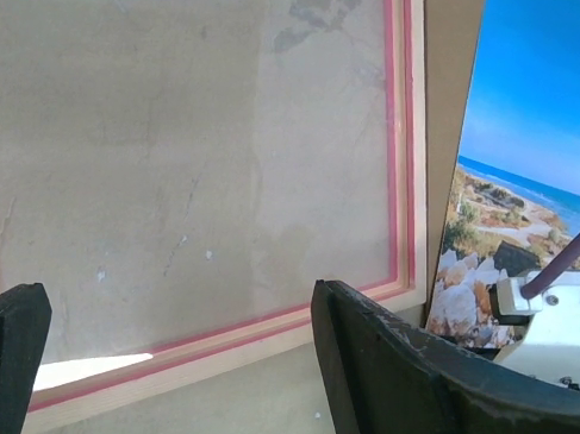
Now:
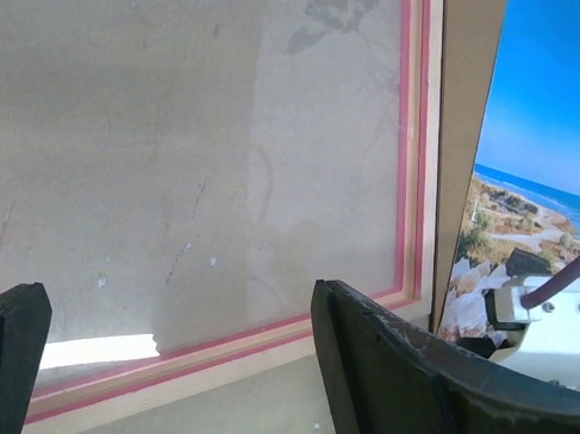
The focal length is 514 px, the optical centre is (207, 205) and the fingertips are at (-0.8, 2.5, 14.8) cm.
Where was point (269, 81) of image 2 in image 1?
[257, 79]
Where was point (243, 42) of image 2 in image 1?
[230, 43]
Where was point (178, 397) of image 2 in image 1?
[179, 385]
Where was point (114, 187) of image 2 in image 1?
[111, 183]
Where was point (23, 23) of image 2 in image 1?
[19, 30]
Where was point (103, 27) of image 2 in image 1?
[95, 33]
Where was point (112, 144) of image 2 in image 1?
[107, 143]
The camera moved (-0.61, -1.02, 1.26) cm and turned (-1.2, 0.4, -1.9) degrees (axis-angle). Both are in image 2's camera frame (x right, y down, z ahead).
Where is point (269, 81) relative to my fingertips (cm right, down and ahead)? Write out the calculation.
Same point in image 1: (257, 79)
Lens distortion: small, but the point shifts too little to triangulate reliably
Estimated depth ≈ 31.8 cm
Right of the camera = (x - centre x) * depth / focal length = (269 - 207) * 31.8 / 514 = 3.8 cm
Down from the camera = (y - centre y) * depth / focal length = (81 - 205) * 31.8 / 514 = -7.7 cm
From the fingertips = (right, down, depth) - fingertips = (3.8, -7.7, 31.8) - (-0.8, 2.5, 14.8) = (4.6, -10.2, 17.0) cm
Would closing now pinch that exact spot? no
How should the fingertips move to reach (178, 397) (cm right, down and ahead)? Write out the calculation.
Same point in image 1: (179, 385)
Lens distortion: small
With the camera's turn undone = (179, 385) rotated by (1.2, -0.4, 1.9) degrees = (170, 372)
Disparity in y = 372 - 397 = -25 px
Pixels from centre = 372 - 205 = 167 px
Depth = (focal length * move down - pixels from centre * move ahead) / disparity = (514 * (-1.02) - 167 * 1.26) / (-25) = (-524.28 - 210.42) / (-25) = -734.7 / (-25) = 29.4 cm
Right of the camera = (x - centre x) * depth / focal length = (178 - 207) * 29.4 / 514 = -1.7 cm
Down from the camera = (y - centre y) * depth / focal length = (397 - 205) * 29.4 / 514 = 11.0 cm
From the fingertips = (right, down, depth) - fingertips = (-1.7, 11.0, 29.4) - (-0.8, 2.5, 14.8) = (-0.9, 8.5, 14.6) cm
Would closing now pinch that exact spot? no
